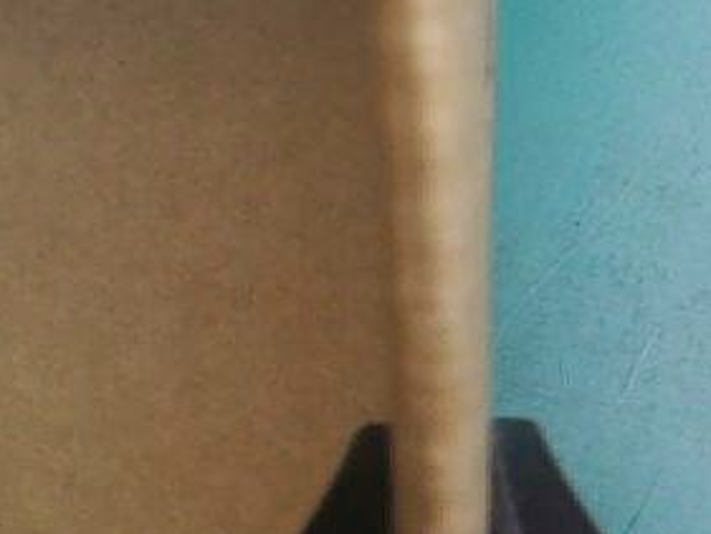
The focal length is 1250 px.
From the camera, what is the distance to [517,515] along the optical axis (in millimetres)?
99

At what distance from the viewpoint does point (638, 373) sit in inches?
16.69

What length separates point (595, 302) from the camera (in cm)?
43.7

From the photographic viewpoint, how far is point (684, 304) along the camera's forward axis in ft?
1.41

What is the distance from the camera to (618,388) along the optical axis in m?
0.42

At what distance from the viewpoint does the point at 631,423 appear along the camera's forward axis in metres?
0.42

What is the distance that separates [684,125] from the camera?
453 millimetres

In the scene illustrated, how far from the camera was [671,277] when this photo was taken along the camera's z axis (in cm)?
43.4
